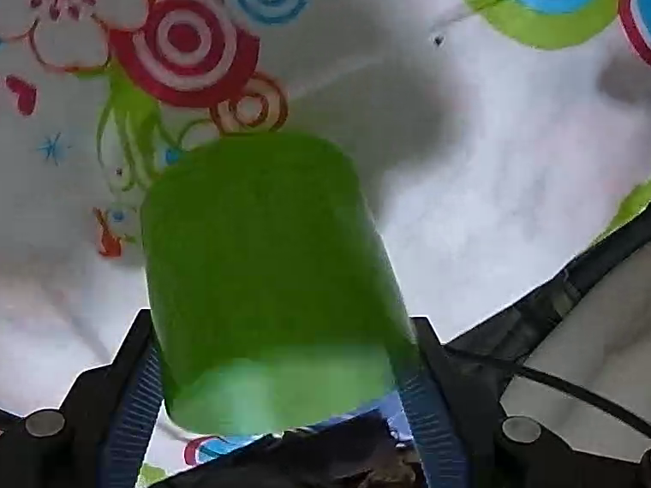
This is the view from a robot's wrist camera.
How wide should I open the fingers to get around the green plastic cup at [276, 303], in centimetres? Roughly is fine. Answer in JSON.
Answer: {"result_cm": 5}
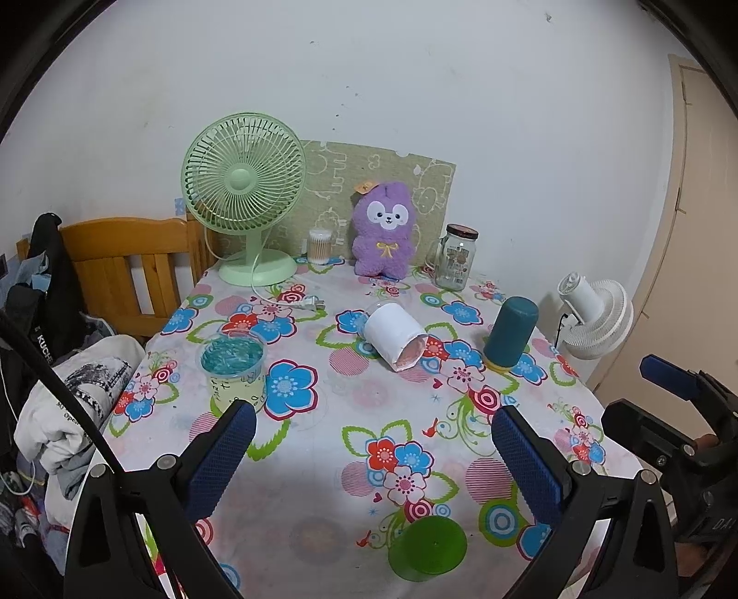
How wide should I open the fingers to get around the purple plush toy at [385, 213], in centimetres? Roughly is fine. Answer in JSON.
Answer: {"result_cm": 12}
